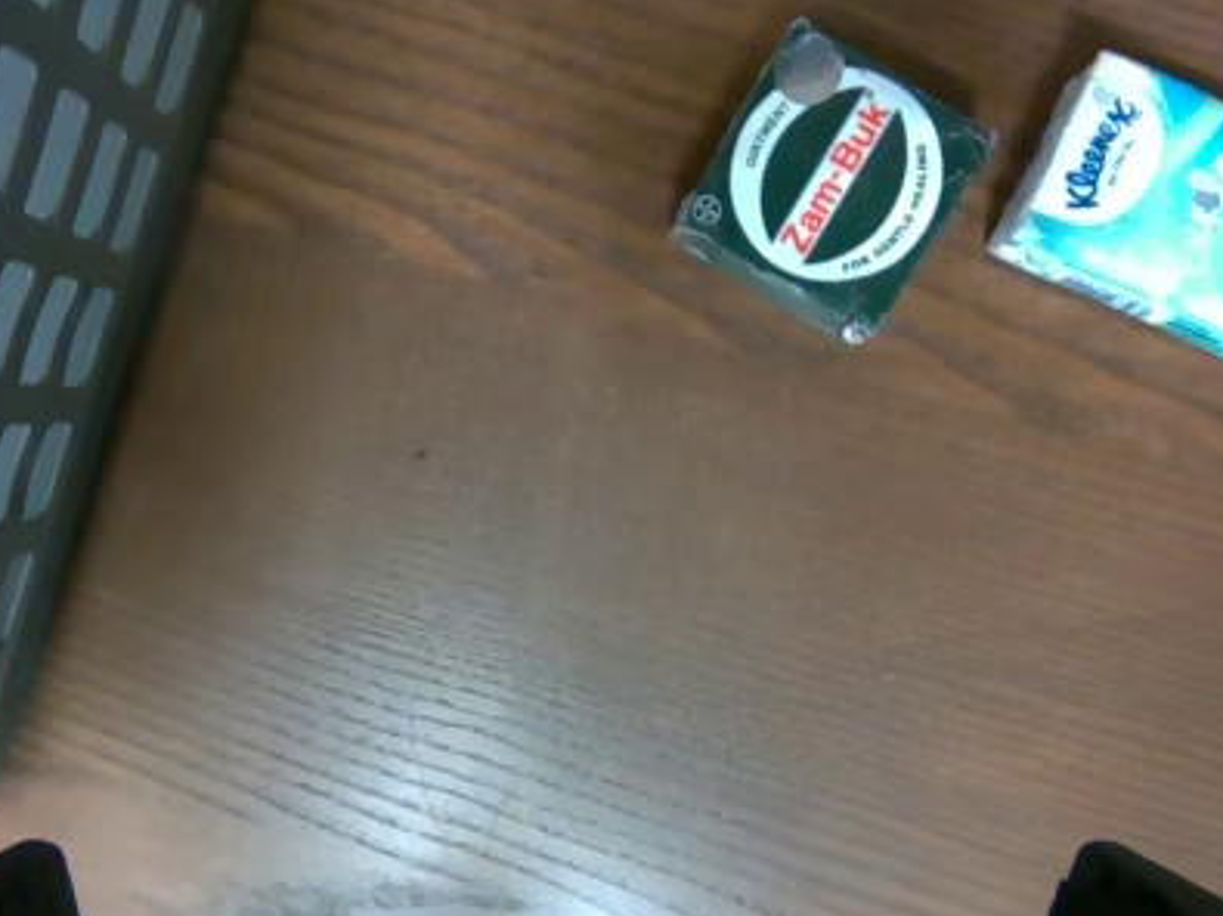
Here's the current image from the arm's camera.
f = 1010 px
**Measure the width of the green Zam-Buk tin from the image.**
6.0 cm

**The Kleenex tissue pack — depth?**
25.7 cm

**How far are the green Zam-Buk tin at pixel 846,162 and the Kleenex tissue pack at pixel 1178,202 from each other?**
8.5 cm

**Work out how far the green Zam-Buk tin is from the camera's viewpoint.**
26.3 cm

